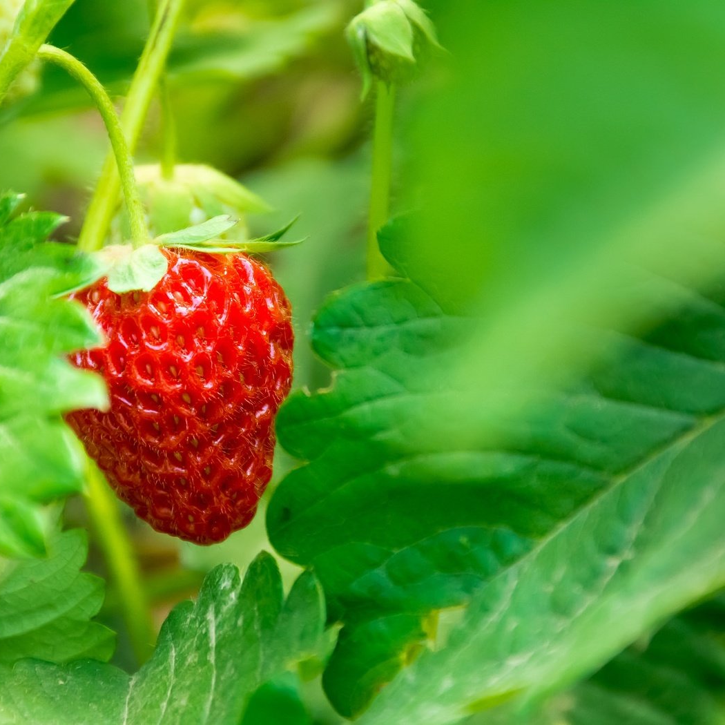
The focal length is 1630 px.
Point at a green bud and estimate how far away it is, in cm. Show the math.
Location: (195, 198)
Edges: (138, 190), (268, 208)
Size in pixels = sqrt((268 - 138)^2 + (208 - 190)^2) = 131 px
True size: about 1.9 cm
Distance from the camera = focal length * true size / size in pixels = 1630 * 1.9 / 131 = 23.6 cm
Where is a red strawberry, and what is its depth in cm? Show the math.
Location: (190, 391)
Edges: (175, 536), (204, 254)
Size in pixels = sqrt((204 - 175)^2 + (536 - 254)^2) = 283 px
True size: about 3.3 cm
Distance from the camera = focal length * true size / size in pixels = 1630 * 3.3 / 283 = 19.0 cm
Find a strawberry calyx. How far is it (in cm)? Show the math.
Location: (190, 238)
Edges: (105, 268), (295, 220)
Size in pixels = sqrt((295 - 105)^2 + (268 - 220)^2) = 196 px
True size: about 2.3 cm
Distance from the camera = focal length * true size / size in pixels = 1630 * 2.3 / 196 = 19.1 cm
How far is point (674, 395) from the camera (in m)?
0.178
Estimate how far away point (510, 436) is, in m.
0.179
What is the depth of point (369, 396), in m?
0.180
